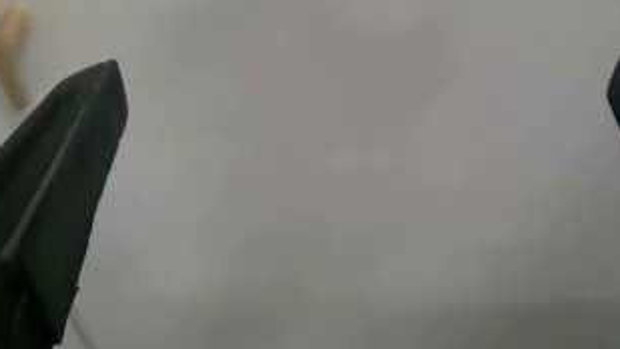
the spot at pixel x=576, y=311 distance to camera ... 17.1 inches
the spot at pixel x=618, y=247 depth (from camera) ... 14.9 inches
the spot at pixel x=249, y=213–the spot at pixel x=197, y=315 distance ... 4.1 inches
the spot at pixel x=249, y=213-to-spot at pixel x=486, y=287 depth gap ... 2.9 inches
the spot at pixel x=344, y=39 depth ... 9.8 inches
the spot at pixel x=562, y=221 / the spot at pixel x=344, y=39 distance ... 7.0 inches
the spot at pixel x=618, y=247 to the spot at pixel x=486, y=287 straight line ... 3.1 inches
